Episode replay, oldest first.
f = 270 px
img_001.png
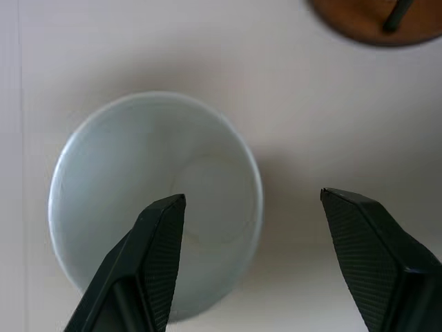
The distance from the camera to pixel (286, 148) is fifteen centimetres.
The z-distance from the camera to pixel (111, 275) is six centimetres.
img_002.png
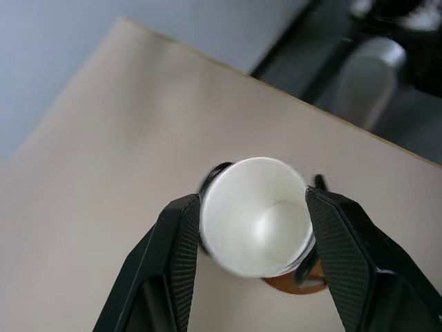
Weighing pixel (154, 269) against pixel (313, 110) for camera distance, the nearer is pixel (154, 269).
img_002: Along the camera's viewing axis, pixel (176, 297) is seven centimetres out.
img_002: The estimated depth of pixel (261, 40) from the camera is ninety-five centimetres.
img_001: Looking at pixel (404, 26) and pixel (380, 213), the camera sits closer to pixel (380, 213).
